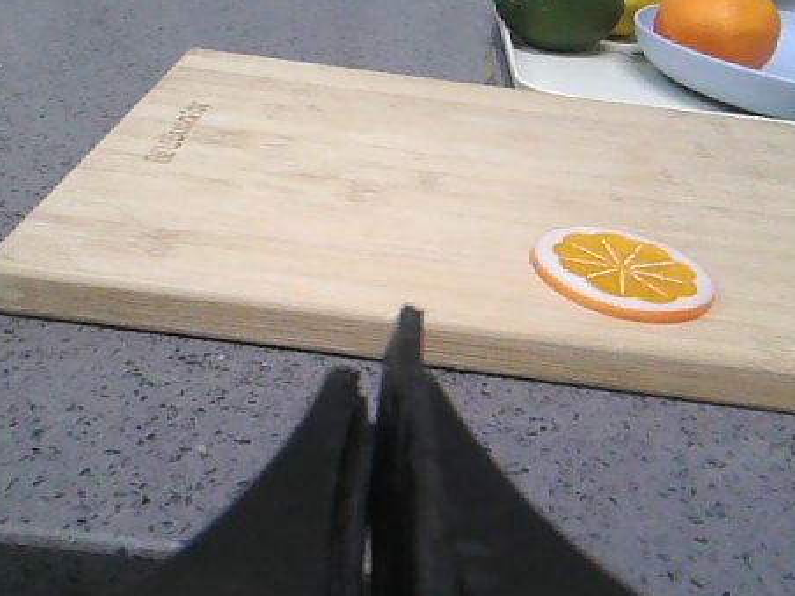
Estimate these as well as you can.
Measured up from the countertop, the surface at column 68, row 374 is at 0.0 cm.
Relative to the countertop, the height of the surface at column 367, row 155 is 1.6 cm.
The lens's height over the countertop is 15.0 cm.
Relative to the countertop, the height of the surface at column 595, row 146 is 1.6 cm.
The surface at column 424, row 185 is 1.6 cm above the countertop.
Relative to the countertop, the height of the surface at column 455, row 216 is 1.6 cm.
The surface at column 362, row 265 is 1.6 cm above the countertop.
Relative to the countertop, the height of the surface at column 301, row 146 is 1.6 cm.
